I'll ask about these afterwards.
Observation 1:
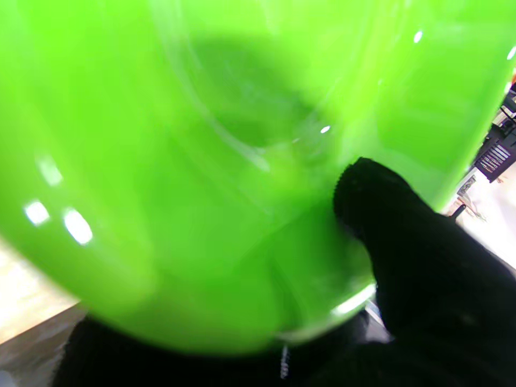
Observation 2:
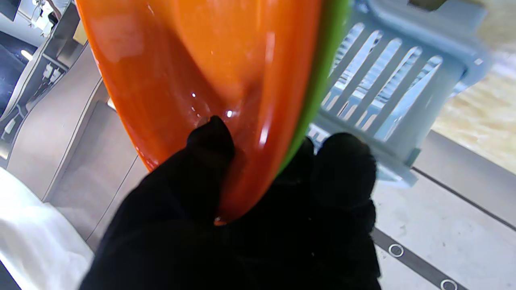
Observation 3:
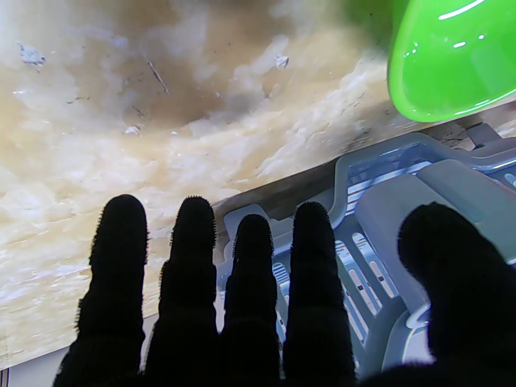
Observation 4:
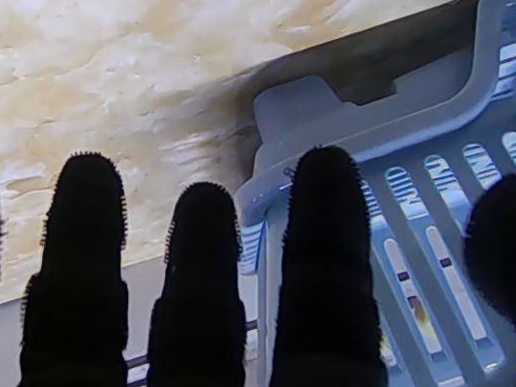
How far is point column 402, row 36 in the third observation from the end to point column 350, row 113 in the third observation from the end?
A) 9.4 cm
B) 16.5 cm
A)

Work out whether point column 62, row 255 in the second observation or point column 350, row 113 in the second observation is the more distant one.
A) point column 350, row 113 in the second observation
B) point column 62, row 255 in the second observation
B)

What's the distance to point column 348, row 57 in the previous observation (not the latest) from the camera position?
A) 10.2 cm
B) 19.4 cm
B)

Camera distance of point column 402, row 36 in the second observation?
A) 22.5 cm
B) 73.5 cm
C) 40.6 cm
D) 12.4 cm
A)

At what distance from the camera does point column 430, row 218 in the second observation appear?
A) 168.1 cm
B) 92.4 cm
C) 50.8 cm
C)

